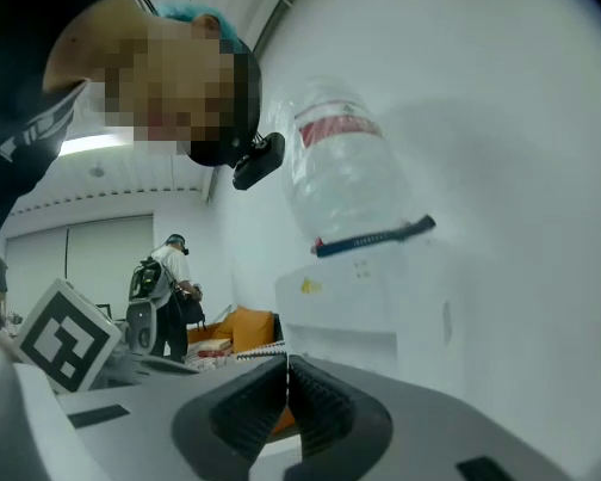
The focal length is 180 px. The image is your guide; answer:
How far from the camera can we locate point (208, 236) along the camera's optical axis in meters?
2.878

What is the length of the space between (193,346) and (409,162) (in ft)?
6.924

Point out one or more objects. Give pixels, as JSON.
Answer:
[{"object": "white water dispenser", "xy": [347, 293]}]

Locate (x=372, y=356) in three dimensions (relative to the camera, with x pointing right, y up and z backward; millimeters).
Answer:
(108, -165, -220)

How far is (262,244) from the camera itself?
131.1 centimetres

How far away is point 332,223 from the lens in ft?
1.030

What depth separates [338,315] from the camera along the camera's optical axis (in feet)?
0.771

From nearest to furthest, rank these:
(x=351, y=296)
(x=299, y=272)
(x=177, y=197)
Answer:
(x=351, y=296) → (x=299, y=272) → (x=177, y=197)

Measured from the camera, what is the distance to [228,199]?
212.8 cm

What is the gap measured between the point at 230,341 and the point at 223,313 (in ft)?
4.701

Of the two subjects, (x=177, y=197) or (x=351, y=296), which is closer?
(x=351, y=296)

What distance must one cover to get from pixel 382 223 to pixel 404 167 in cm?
26.6

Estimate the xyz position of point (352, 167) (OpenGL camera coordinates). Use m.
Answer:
(0.087, 0.125, -0.297)

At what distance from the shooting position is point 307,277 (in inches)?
11.51

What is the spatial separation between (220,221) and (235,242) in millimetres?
832

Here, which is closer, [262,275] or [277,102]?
[277,102]

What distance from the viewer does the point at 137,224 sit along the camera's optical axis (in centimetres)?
252.9

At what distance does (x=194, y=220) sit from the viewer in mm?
2888
